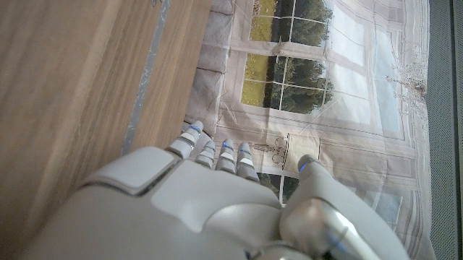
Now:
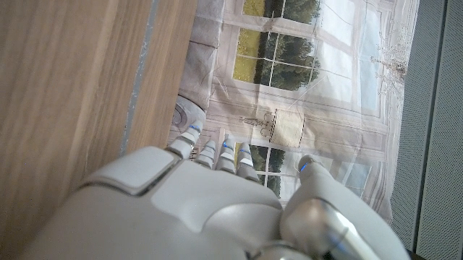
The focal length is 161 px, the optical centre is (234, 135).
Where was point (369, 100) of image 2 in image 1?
[390, 122]
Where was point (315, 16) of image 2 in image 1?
[324, 38]
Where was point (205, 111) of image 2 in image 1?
[212, 138]
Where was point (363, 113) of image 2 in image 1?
[385, 136]
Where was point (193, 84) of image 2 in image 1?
[200, 110]
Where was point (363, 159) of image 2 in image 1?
[391, 188]
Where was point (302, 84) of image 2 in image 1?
[314, 106]
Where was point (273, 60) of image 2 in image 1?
[282, 83]
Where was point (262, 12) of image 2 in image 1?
[269, 37]
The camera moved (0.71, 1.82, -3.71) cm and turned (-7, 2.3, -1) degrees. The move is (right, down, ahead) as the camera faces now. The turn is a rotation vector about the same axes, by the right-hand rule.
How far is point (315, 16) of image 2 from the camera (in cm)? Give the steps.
In image 1: (324, 38)
Lens distortion: small, but non-square pixels can throw off triangulation
Depth by eye ≈ 50.3 cm
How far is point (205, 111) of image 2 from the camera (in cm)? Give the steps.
In image 1: (212, 138)
Lens distortion: small
Without the rotation = (212, 138) rotated by (7, -2.3, 1) degrees = (205, 118)
Shift in y = 118 - 111 = 7 px, too small to triangulate
Depth by eye ≈ 51.6 cm
